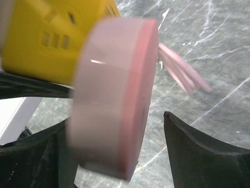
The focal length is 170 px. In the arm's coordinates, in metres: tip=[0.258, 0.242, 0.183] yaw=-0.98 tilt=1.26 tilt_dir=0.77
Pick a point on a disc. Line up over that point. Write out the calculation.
Disc: at (115, 98)
Where the gripper would land: (177, 133)
Offset right in the picture ≈ 0.040 m, after correcting for the viewing angle (in raw pixels, the point is left of the landing spot)
Offset up in the picture ≈ -0.011 m, after correcting for the viewing angle (in raw pixels, the point is above the landing spot)
Picture right, in the arm's axes = (cos(yaw), sin(yaw)) = (cos(-0.98), sin(-0.98)) = (0.557, -0.830)
Picture up, in the arm's axes = (-sin(yaw), cos(yaw)) = (0.830, 0.557)
Move = offset right × picture right + offset up × picture up = 0.040 × (0.557, -0.830) + (-0.011) × (0.830, 0.557) = (0.013, -0.039) m
New position = tip + move = (0.258, 0.242) + (0.013, -0.039) = (0.271, 0.203) m
Distance to move = √(0.013² + (-0.039)²) = 0.041 m
Lined up already (within 0.02 m)? 0.041 ≥ 0.02, so no
